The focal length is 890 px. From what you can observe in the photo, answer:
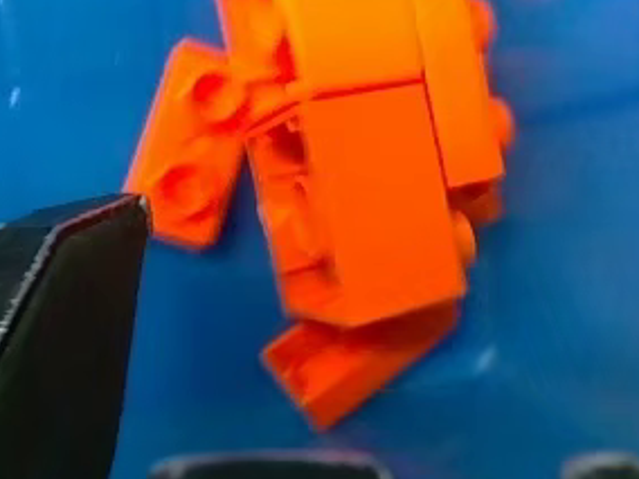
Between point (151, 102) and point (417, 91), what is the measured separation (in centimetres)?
4.7

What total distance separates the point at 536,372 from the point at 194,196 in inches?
2.45

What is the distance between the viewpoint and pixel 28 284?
0.071 m

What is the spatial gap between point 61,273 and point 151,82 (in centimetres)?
7.8

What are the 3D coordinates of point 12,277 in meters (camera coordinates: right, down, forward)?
(-0.024, 0.003, 0.072)

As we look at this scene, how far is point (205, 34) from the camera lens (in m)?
0.150

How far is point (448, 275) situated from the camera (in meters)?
0.126

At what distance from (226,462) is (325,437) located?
9.7cm

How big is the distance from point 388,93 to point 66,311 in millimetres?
63

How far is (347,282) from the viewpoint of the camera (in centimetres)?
12.1

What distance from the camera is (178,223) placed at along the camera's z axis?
14.2cm

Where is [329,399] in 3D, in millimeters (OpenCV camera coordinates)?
(2, 25, 142)

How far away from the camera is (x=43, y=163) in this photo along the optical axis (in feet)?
0.468

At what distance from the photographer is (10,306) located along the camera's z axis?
6.9 centimetres

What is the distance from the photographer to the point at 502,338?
0.488ft

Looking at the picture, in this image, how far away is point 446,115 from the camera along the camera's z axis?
127mm

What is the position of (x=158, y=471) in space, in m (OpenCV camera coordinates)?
(-0.009, 0.014, 0.054)

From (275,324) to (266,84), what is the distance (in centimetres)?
4.1
